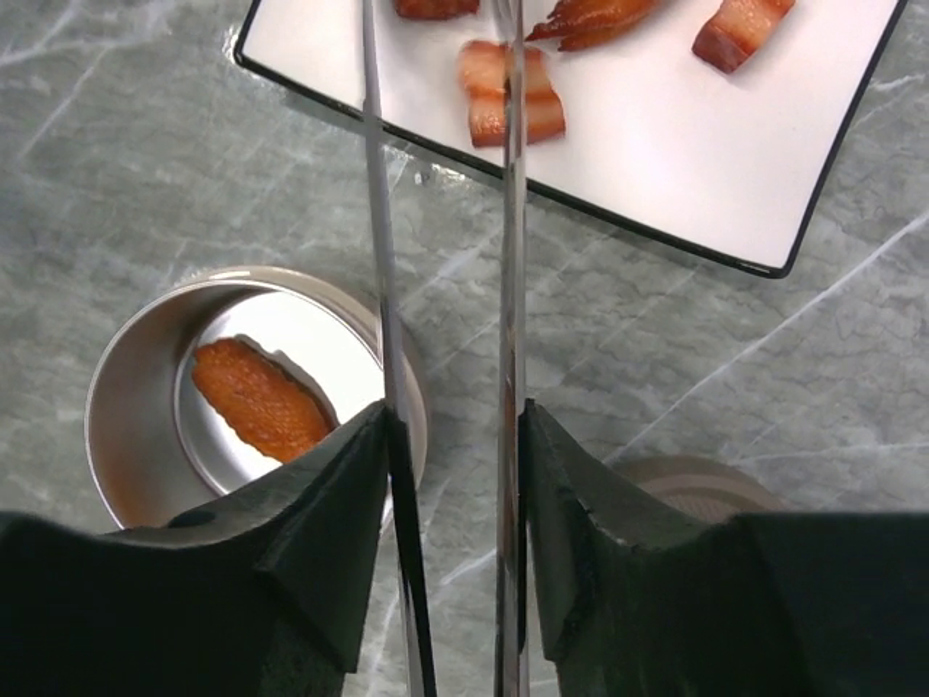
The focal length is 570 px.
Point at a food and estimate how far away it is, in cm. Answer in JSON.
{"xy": [276, 417], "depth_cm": 22.1}
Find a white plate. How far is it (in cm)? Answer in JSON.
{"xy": [698, 159], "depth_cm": 20.9}
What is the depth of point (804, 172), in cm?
20.3
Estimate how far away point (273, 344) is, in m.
0.234
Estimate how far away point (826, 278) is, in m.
0.228
